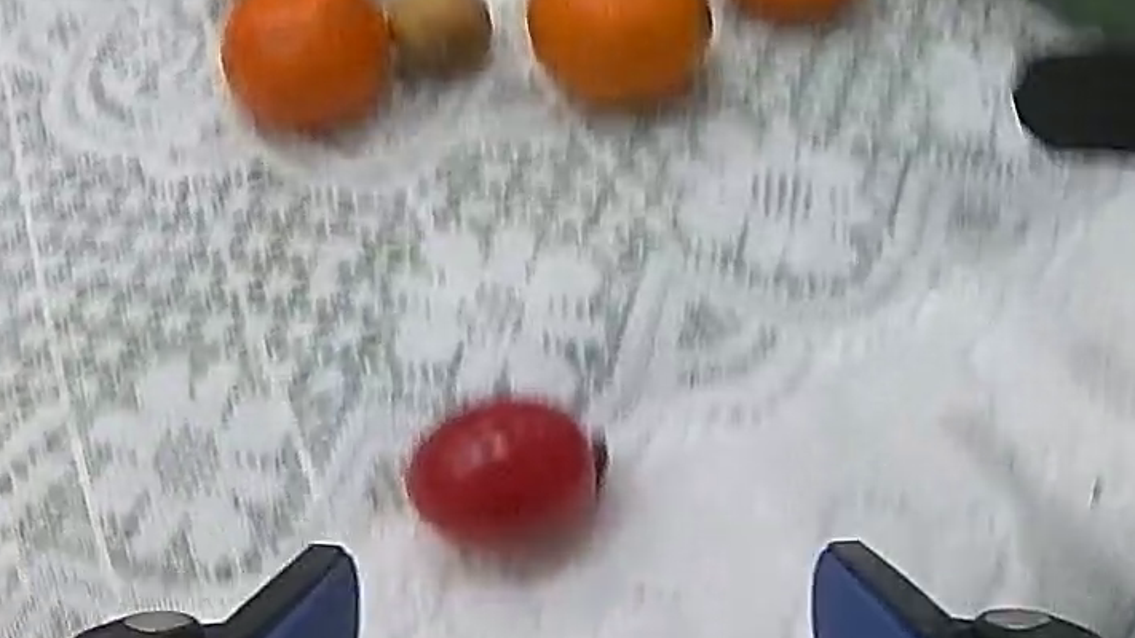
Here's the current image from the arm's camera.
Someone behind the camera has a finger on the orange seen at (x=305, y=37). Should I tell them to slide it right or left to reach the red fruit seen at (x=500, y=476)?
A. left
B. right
B
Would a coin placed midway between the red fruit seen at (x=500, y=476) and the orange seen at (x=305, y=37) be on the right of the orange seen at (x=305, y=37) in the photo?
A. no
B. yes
B
